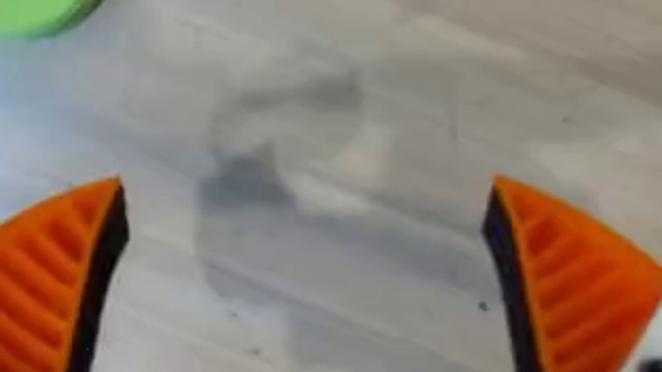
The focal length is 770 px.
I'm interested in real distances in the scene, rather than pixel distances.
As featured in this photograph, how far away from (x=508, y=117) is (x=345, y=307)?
9.6 cm

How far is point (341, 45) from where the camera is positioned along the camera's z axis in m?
0.288

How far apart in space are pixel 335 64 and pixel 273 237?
7.1 centimetres

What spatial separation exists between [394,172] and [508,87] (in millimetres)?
52

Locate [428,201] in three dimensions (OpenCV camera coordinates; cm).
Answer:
(3.7, 0.6, 29.8)

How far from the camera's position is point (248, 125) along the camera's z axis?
292mm

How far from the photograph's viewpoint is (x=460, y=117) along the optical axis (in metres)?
0.293

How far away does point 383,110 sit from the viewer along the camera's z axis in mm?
292

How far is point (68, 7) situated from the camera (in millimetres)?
262

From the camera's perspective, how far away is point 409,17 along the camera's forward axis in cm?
28.7

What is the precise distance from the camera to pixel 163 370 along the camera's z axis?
0.309 meters

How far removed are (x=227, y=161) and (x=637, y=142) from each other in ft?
0.505

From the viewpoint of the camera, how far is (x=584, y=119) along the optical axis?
294mm

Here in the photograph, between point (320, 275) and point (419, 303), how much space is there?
0.132ft

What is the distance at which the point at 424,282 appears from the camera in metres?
0.304

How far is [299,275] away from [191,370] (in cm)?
5.9

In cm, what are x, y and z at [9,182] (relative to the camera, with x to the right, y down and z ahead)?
(-12.5, -0.1, 29.3)

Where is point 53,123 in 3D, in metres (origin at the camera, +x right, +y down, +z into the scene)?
(-0.106, -0.024, 0.290)
